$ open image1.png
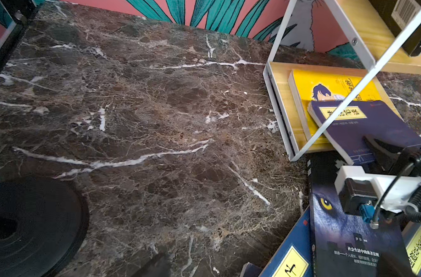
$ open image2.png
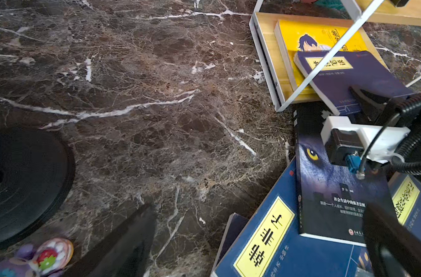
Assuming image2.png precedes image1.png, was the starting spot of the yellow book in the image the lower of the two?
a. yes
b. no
b
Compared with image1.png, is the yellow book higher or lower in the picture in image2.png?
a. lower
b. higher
b
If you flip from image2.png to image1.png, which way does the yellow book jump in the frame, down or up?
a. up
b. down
b
